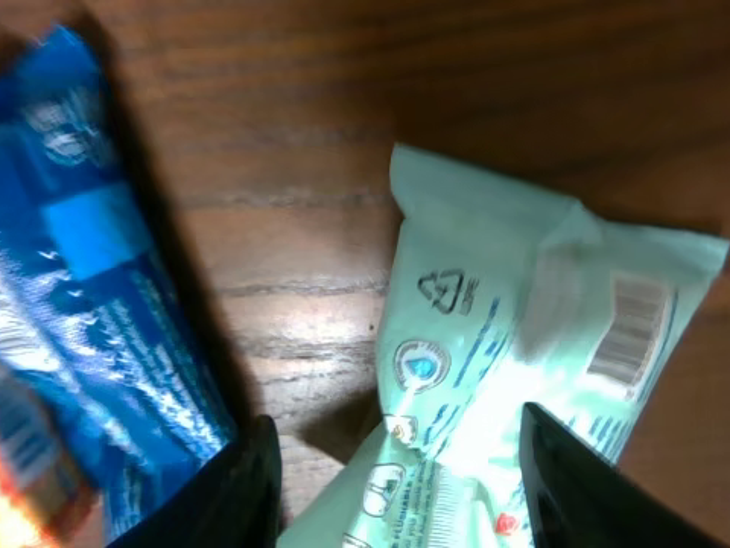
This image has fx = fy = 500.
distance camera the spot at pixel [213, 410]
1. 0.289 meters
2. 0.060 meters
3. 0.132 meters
3. 0.132 meters
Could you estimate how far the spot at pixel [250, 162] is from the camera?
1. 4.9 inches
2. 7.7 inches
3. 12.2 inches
1. 4.9 inches
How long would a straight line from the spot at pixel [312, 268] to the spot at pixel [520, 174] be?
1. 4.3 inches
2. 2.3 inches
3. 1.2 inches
2. 2.3 inches
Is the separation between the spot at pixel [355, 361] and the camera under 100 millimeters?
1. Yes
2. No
2. No
